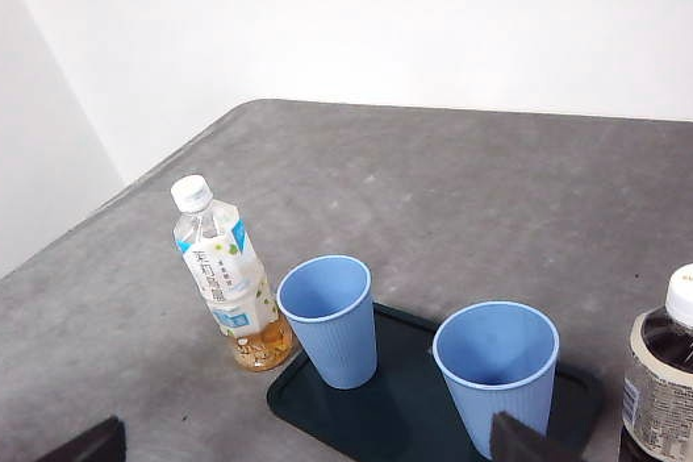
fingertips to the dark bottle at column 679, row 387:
9.7 in
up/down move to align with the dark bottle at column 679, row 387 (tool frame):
down: 3.0 in
